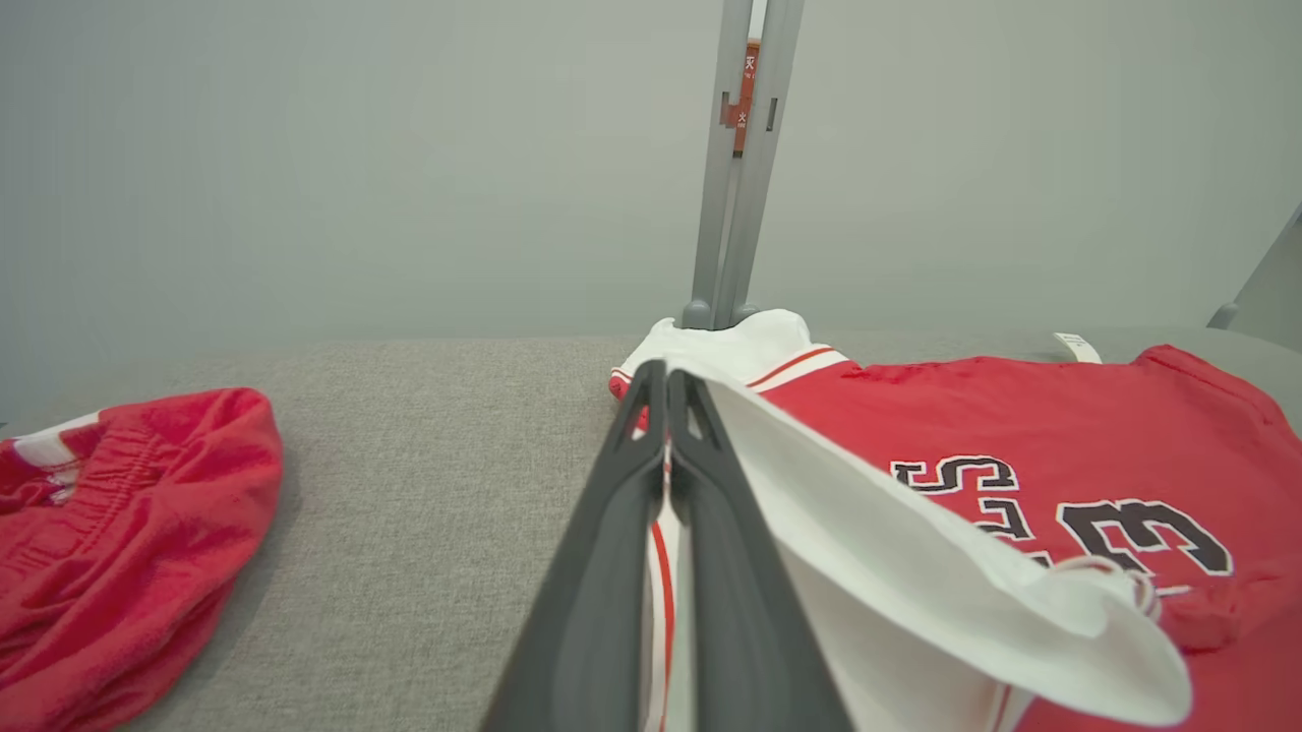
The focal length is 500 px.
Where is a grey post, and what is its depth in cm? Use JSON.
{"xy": [737, 164], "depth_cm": 59.9}
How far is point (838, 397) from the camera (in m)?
0.294
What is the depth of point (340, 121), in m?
0.516
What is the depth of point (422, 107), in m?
0.521
